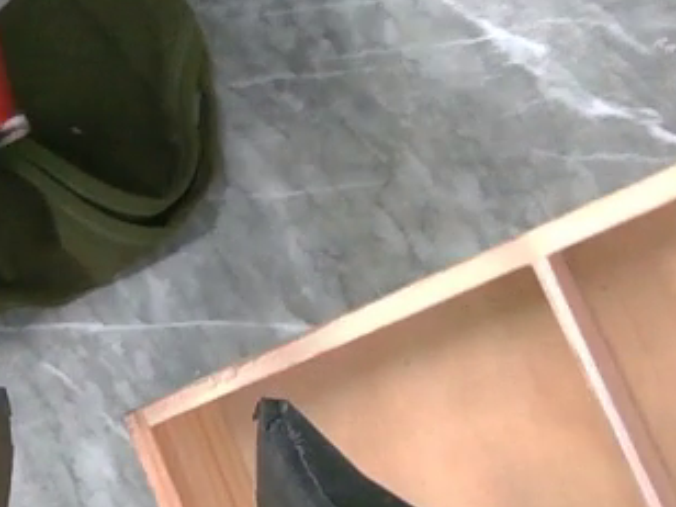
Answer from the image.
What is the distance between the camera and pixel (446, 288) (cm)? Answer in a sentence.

Pixel (446, 288) is at a depth of 23cm.

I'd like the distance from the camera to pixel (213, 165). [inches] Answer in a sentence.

The depth of pixel (213, 165) is 12in.

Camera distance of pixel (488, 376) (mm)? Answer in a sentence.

Seen from the camera, pixel (488, 376) lies at a depth of 271mm.

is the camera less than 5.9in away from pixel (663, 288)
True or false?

False.

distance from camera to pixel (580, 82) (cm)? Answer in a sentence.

In this image, the depth of pixel (580, 82) is roughly 27cm.

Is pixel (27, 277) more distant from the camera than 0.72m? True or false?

False.

